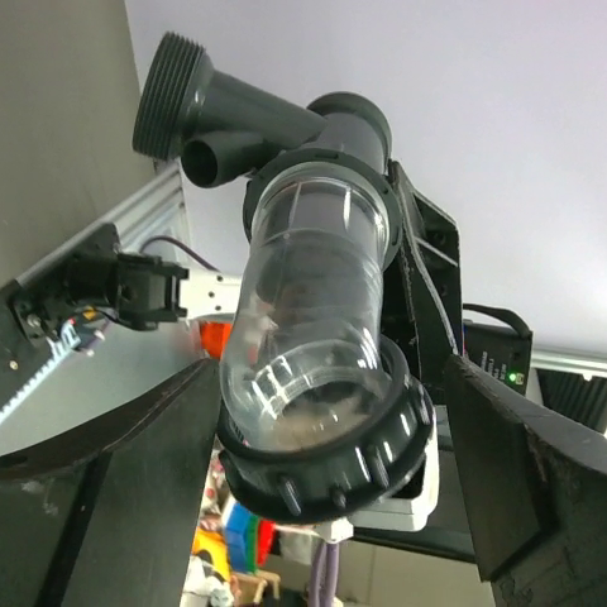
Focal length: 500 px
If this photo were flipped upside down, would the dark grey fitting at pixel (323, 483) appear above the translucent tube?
yes
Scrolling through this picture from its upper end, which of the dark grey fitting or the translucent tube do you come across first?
the translucent tube
